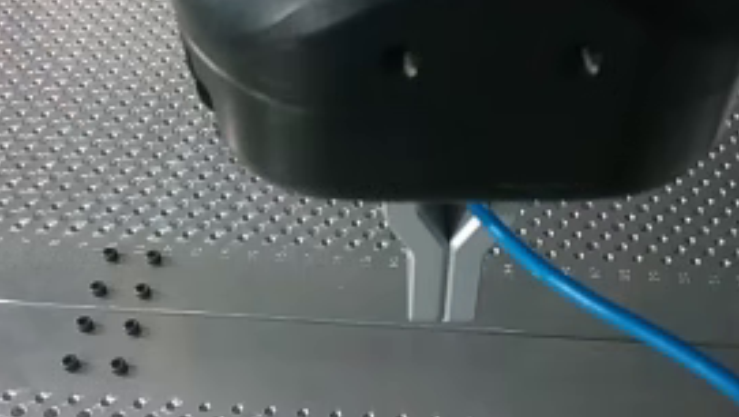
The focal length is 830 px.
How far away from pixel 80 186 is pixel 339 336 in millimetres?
242

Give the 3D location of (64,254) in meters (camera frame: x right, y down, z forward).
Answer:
(-0.214, 0.033, 0.584)

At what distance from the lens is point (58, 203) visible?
61.9 centimetres

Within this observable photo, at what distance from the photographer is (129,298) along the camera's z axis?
556 millimetres

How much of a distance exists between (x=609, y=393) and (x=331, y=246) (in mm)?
214

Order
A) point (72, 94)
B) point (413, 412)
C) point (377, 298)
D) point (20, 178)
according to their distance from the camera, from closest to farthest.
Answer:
point (413, 412) → point (377, 298) → point (20, 178) → point (72, 94)

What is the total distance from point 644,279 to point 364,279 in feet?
0.637

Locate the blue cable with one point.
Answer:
[661, 342]

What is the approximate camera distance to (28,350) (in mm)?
527

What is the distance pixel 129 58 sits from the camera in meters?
0.743

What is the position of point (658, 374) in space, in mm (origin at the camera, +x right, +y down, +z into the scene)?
(182, 105, 515)

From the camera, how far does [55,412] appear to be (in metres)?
0.495

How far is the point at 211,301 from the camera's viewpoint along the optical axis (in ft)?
1.819

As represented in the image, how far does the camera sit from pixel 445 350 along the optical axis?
52.8 centimetres

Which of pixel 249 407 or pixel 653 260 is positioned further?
pixel 653 260

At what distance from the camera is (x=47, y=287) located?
563 mm

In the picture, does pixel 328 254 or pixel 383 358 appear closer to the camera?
pixel 383 358

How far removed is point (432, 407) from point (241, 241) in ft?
0.619
